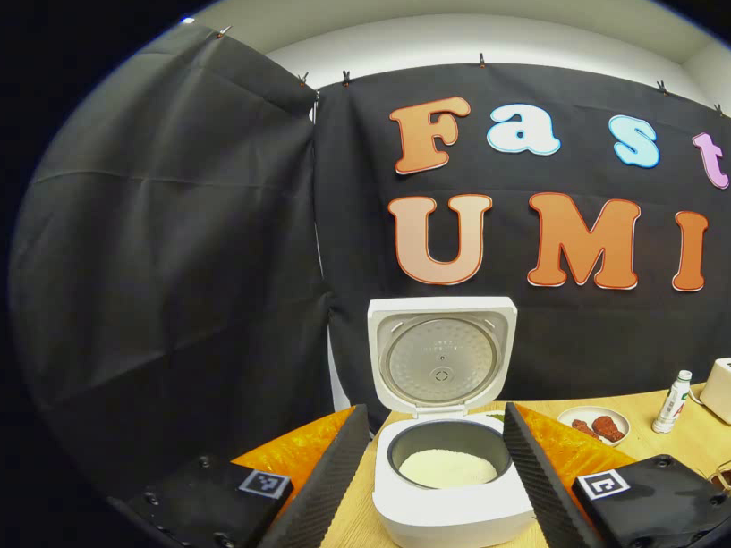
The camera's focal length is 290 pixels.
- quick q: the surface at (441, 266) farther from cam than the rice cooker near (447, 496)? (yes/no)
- yes
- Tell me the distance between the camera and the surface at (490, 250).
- About 0.812m.
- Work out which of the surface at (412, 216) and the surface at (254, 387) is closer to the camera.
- It's the surface at (254, 387).
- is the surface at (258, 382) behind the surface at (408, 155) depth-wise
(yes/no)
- no
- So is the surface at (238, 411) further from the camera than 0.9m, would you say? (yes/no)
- no
